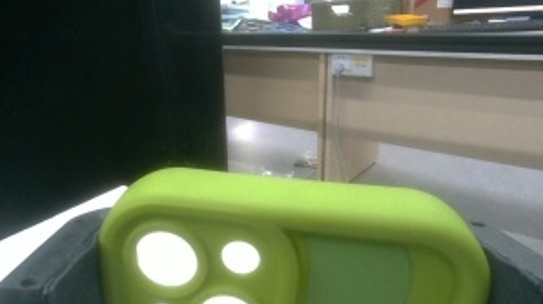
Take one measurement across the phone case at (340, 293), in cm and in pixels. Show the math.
Real size ≈ 7.7 cm
Endpoints: (104, 293), (485, 293)
Apparent size = 485 - 104 = 381 px
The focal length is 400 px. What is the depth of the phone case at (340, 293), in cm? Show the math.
Depth = focal length × real size / apparent size = 400 × 7.7 / 381 = 8.1 cm
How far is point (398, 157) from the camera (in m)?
2.32
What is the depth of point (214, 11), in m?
1.32
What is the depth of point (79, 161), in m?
1.42
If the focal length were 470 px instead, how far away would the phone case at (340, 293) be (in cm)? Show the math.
Depth = focal length × real size / apparent size = 470 × 7.7 / 381 = 9.5 cm
